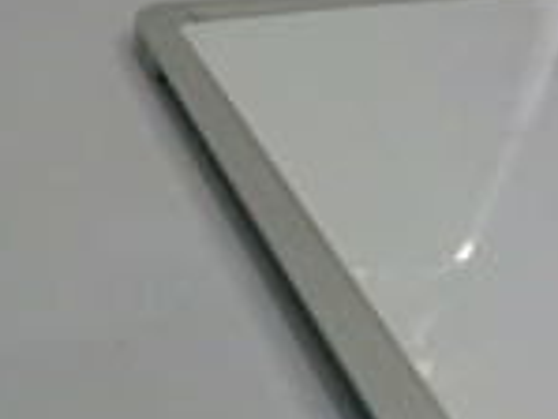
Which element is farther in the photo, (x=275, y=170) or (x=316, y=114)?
(x=316, y=114)

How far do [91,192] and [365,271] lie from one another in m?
0.09

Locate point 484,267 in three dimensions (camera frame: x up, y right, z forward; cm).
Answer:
(-1.6, 5.6, 23.8)

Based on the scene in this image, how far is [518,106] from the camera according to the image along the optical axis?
0.31 m

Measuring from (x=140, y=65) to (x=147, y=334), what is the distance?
5.60 inches

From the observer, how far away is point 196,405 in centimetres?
19.5

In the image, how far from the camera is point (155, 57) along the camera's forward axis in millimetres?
307

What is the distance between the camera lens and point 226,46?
32.0cm

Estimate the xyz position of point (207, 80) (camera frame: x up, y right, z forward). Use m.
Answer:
(0.047, -0.027, 0.295)

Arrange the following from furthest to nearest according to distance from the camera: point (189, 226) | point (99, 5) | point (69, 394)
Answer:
point (99, 5), point (189, 226), point (69, 394)

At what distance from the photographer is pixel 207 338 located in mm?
213

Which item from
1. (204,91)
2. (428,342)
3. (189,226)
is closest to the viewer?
(428,342)

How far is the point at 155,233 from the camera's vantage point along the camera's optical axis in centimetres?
24.3

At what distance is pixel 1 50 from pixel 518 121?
199 mm

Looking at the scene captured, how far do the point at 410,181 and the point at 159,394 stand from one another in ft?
0.37

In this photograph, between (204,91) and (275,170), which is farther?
(204,91)

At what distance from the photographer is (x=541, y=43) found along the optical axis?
0.35m

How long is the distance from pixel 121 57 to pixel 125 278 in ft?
0.42

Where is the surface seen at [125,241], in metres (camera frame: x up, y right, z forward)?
(-0.010, -0.046, 0.239)

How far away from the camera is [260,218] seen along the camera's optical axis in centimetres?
23.8

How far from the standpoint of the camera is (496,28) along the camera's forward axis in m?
0.36

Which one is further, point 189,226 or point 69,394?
point 189,226

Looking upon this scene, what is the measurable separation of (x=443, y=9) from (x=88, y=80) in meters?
0.16
